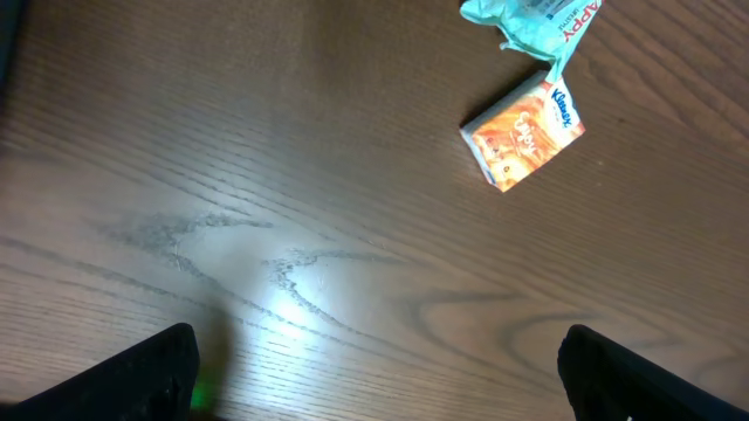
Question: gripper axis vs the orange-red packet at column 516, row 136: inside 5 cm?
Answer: no

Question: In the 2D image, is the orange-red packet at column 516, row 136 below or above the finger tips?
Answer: above

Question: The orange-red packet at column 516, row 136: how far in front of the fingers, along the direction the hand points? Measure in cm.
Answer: 18.4 cm

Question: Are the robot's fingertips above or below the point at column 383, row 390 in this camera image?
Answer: above

